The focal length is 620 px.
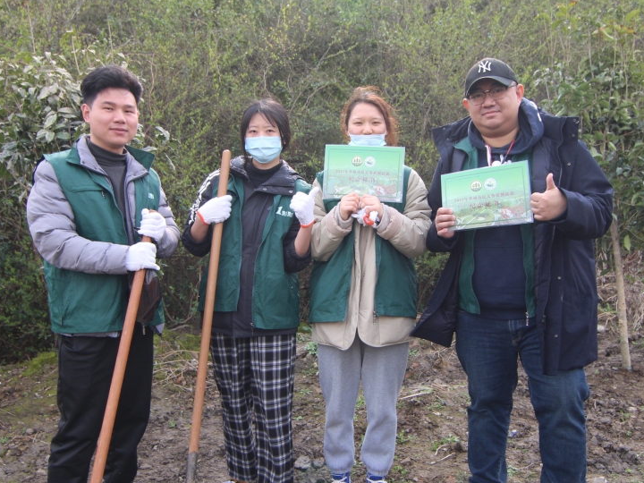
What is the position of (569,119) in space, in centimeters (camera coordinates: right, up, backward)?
(105, 52, -263)

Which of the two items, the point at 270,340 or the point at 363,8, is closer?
the point at 270,340

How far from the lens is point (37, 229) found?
102 inches

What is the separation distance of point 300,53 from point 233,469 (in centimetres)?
575

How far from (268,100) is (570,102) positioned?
2.74 metres

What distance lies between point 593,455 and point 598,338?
92.9 inches

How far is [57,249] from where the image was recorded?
8.47 feet

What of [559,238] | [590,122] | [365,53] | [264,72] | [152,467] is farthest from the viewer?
[365,53]

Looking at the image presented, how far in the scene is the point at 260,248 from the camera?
2.98 meters

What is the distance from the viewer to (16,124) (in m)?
4.05

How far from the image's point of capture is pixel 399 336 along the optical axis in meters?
2.92

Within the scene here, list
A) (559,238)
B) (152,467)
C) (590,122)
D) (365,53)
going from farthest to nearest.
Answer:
(365,53) > (590,122) > (152,467) > (559,238)

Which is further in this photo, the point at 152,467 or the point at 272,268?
the point at 152,467

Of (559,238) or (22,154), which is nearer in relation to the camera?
(559,238)

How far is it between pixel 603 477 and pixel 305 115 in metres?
4.80

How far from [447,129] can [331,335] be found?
112 centimetres

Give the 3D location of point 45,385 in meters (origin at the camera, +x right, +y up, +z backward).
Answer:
(-2.18, -1.14, -4.98)

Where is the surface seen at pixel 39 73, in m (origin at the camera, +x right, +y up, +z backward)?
(-1.78, 1.06, -4.03)

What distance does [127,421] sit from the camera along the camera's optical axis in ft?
9.65

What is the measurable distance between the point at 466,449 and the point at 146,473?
6.50 feet

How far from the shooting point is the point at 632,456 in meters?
3.63

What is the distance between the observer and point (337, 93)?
772 cm

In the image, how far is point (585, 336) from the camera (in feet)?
8.46
